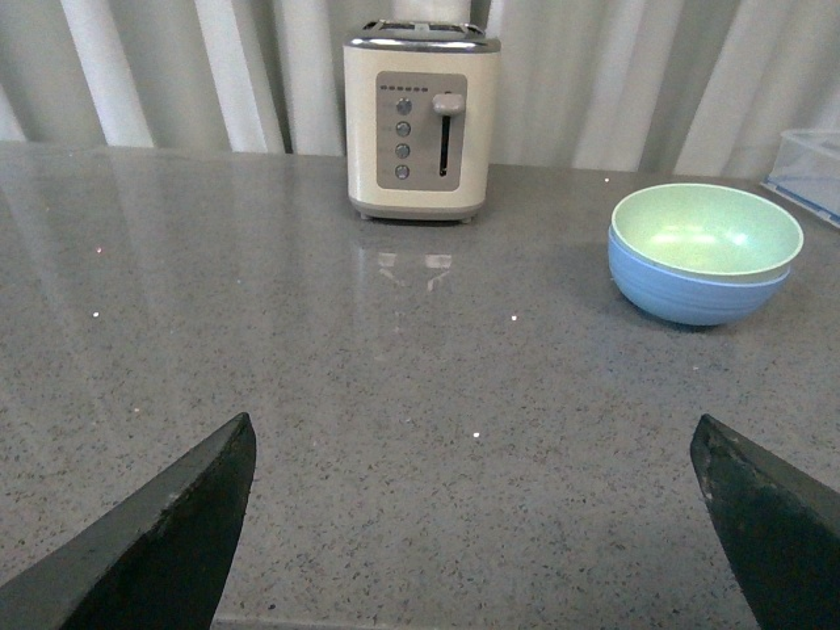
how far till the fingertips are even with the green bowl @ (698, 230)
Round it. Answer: 36cm.
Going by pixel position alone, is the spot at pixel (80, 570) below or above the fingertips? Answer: Below.
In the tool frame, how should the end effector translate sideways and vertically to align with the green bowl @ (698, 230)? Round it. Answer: Right by 24cm, down by 9cm.
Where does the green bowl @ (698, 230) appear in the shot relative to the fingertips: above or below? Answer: Above.
